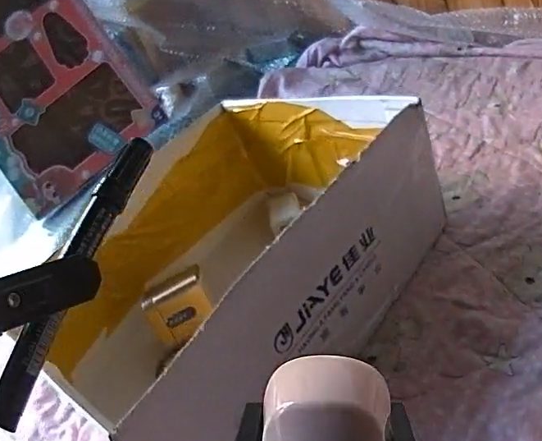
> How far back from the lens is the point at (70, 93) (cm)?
82.3 cm
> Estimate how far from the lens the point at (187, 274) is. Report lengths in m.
0.412 m
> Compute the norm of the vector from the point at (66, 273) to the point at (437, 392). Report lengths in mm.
236 mm
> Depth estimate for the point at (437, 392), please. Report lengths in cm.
29.6 cm
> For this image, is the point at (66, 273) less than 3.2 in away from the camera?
no
